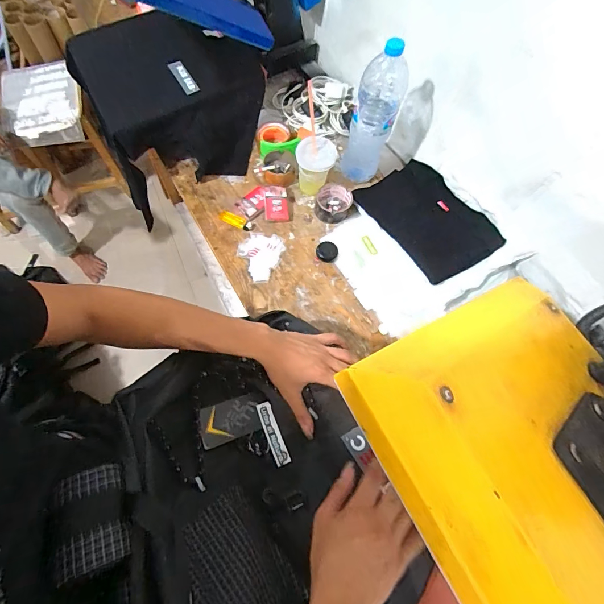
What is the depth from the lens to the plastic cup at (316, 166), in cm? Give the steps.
Edge pixels: (313, 135), (313, 196)
True span across the view ≈ 14.0 cm
Span in the image = 196 - 135 = 61 px
Focal length ≈ 360 px
Distance from the camera = focal length * true span / span in the image = 360 * 14.0 / 61 = 82.6 cm
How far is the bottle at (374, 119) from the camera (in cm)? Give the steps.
Edge pixels: (399, 37), (351, 182)
True span across the view ≈ 32.0 cm
Span in the image = sqrt((399 - 351)^2 + (182 - 37)^2) = 153 px
Distance from the camera = focal length * true span / span in the image = 360 * 32.0 / 153 = 75.3 cm
